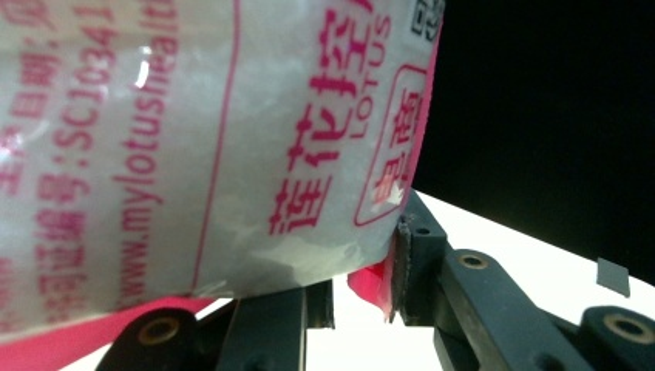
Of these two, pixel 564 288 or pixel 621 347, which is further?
pixel 564 288

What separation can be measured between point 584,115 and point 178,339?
14.66 inches

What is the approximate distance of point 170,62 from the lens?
1.60 inches

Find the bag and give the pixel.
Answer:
(193, 139)

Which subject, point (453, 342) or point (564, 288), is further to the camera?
point (564, 288)

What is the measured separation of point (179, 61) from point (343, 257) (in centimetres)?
4.7

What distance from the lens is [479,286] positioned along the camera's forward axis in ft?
0.213

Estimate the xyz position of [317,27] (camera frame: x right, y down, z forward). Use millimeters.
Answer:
(-1, -21, 45)

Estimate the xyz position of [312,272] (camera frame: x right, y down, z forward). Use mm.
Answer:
(-3, 18, 67)

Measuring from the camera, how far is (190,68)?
41 millimetres

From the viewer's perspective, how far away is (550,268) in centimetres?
26.5

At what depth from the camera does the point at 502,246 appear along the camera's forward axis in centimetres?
28.5

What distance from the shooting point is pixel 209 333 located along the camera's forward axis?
62mm

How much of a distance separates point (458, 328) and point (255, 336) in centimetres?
4.3

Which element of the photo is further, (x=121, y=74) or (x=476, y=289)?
(x=476, y=289)

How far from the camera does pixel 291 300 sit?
6.3 cm

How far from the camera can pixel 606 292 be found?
24.9 cm
